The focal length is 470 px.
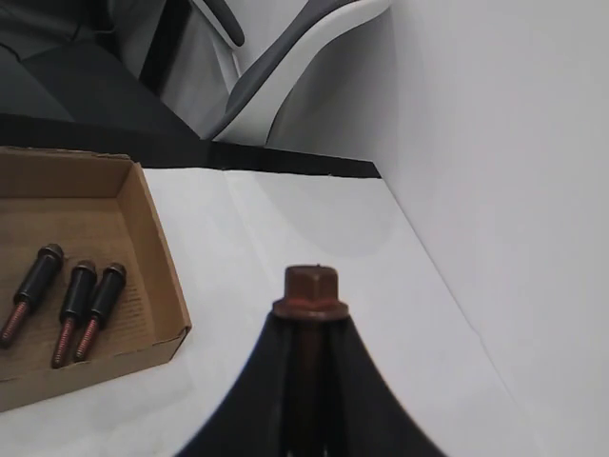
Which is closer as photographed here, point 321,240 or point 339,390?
point 339,390

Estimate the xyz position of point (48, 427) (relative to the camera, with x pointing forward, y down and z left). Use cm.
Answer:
(26.8, 12.4, 14.5)

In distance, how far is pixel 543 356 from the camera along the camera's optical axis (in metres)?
0.525

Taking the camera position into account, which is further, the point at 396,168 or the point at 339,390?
the point at 396,168

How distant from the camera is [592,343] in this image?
490 mm

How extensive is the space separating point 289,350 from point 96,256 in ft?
0.976

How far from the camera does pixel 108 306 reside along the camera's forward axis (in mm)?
323

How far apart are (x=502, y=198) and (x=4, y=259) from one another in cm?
49.6

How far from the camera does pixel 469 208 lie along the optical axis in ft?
1.912

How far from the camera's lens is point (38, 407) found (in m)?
0.272

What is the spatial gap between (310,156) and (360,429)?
0.551m

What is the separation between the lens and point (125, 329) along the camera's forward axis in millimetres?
326

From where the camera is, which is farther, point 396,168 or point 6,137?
point 396,168

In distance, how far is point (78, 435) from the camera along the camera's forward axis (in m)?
0.272

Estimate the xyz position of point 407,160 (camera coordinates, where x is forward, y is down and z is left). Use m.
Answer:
(0.639, -0.065, -0.139)

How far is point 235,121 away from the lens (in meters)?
0.542

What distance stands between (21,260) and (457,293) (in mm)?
474

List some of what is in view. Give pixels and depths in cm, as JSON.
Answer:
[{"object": "box", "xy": [153, 239], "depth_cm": 35.6}, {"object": "rusty bolt", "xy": [311, 288], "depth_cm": 10.3}]
